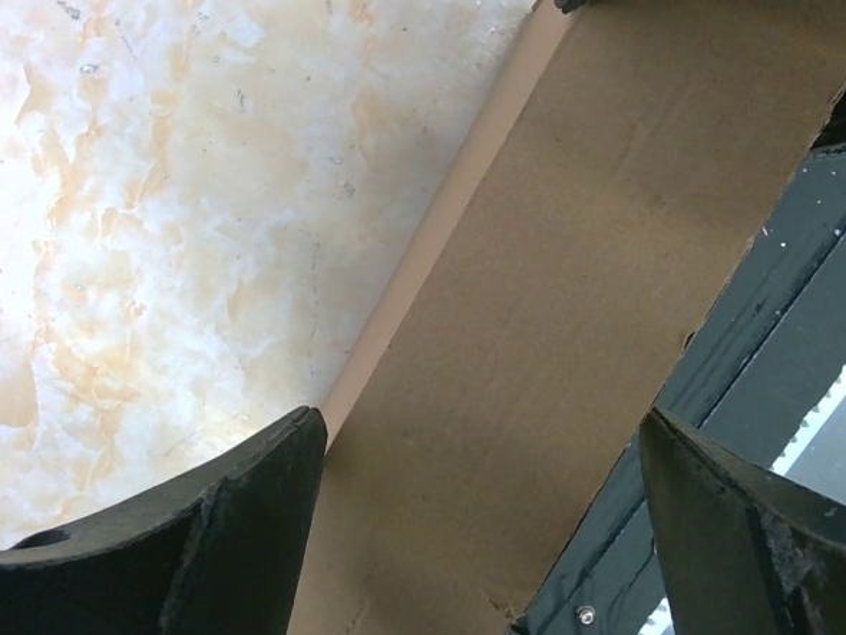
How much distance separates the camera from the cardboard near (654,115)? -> ~0.130m.
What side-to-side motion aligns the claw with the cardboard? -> Right 0.037m.
